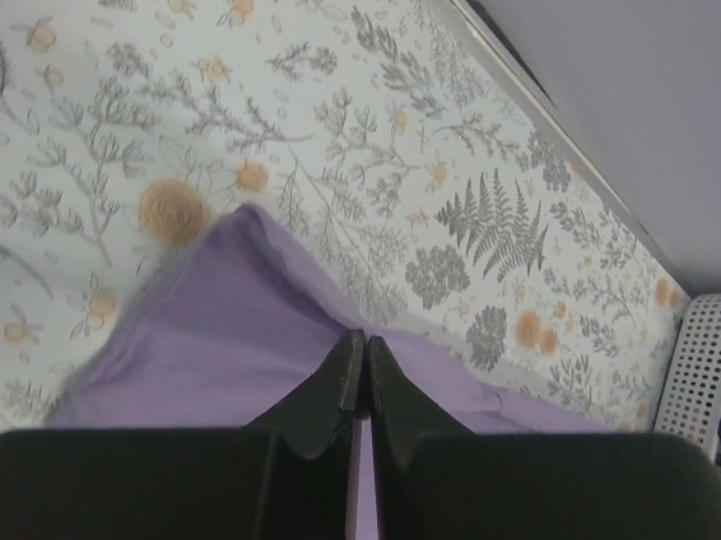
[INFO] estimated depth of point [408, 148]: 398 millimeters
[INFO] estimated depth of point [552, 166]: 508 millimeters
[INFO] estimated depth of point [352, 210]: 371 millimeters
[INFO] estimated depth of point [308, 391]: 96 millimeters
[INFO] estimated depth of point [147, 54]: 285 millimeters
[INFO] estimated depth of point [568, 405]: 554 millimeters
